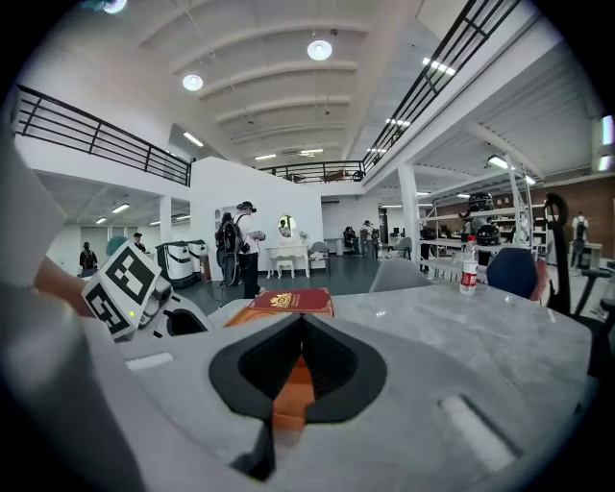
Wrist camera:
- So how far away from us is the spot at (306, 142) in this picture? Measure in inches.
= 247.9
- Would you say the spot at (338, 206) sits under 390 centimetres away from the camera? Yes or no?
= No.
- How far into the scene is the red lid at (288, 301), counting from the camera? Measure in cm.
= 48.0
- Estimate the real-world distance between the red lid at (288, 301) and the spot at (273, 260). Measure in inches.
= 119.9
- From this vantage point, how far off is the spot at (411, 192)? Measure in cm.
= 249.0
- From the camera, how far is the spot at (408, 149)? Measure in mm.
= 2152
